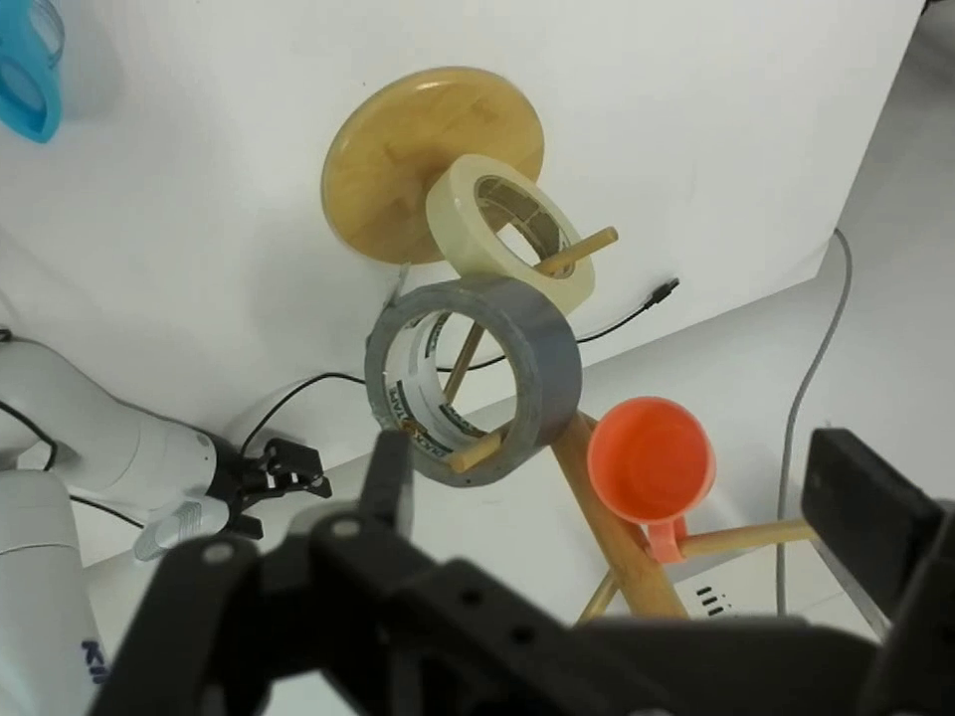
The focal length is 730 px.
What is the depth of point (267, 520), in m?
0.833
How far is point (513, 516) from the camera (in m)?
0.823
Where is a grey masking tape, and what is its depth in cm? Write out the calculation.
Position in the image: (499, 301)
Edge pixels: (413, 292), (534, 452)
Span in the image = √((534 - 413)² + (452 - 292)²) = 201 px
Actual span ≈ 9.7 cm
Depth = focal length · actual span / span in the image = 730 · 9.7 / 201 = 35.2 cm
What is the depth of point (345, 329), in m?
0.636
